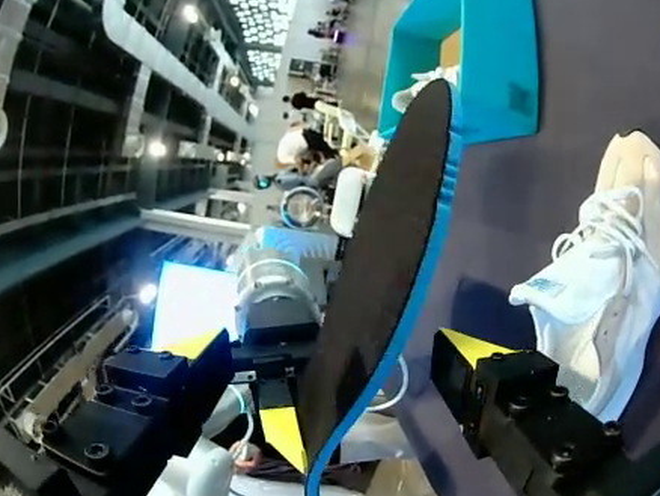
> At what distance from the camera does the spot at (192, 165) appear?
296.0 in.
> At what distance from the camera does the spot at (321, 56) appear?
255.3 in.
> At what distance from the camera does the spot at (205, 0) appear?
233.6 in.
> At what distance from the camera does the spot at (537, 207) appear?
14.2 in.
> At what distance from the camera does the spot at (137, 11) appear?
162.4 in.
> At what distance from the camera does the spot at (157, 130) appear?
247.8 in.
